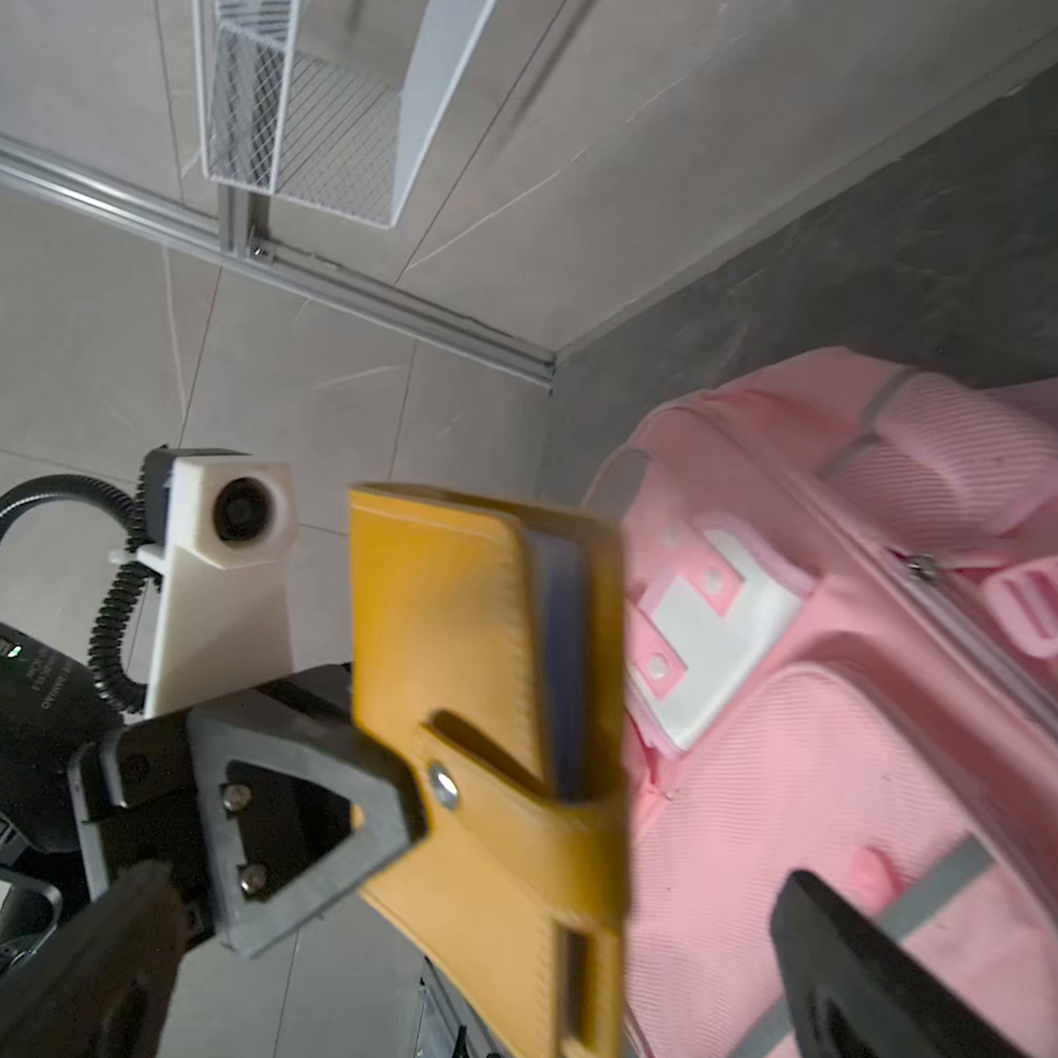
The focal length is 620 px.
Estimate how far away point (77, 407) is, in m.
0.694
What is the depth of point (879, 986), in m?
0.069
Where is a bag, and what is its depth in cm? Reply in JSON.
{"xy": [968, 755], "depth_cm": 22.0}
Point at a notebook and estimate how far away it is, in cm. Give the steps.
Location: (471, 678)
Endpoints: (486, 498), (493, 1034)
Apparent size = sqrt((493 - 486)^2 + (1034 - 498)^2) = 536 px
True size ≈ 10.4 cm
Distance = focal length * true size / apparent size = 620 * 10.4 / 536 = 12.0 cm
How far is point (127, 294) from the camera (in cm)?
71.3
